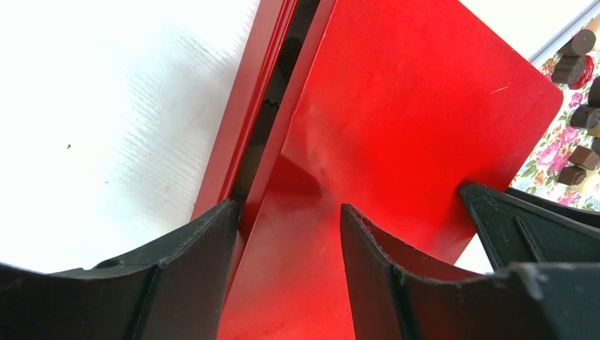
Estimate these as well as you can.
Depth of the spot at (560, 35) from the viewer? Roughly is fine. Approx. 29 cm.
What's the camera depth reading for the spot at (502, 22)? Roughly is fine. Approx. 26 cm.
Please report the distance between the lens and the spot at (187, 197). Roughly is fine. Approx. 22 cm.
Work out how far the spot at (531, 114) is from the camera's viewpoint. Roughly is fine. Approx. 20 cm.
